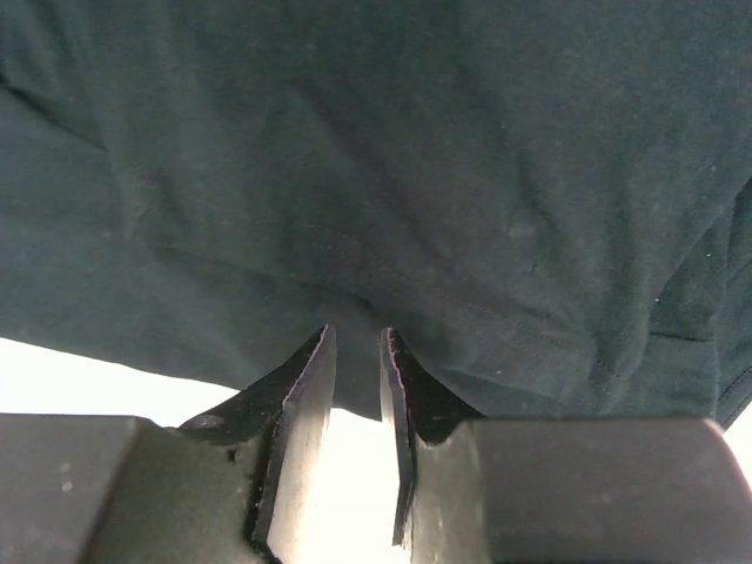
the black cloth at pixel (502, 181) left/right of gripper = right
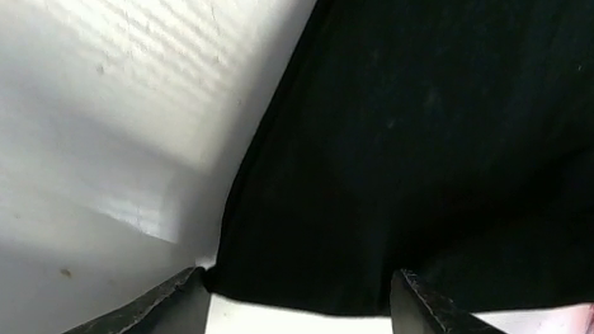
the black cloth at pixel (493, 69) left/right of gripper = right
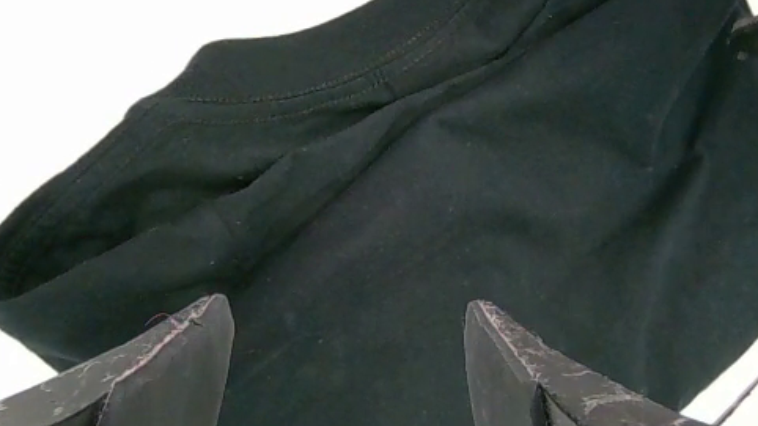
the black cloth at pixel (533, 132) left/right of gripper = right
